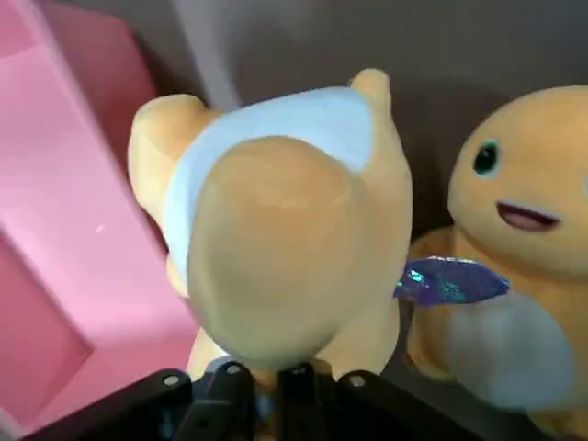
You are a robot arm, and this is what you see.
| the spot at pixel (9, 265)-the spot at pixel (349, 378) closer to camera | the spot at pixel (349, 378) |
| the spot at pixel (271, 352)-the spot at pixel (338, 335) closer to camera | the spot at pixel (271, 352) |
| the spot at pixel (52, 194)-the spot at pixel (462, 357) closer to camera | the spot at pixel (462, 357) |
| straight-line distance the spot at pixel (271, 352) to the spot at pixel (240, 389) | 16 mm |
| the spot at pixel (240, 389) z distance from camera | 101 mm |
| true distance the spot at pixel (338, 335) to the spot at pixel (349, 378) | 31 mm |
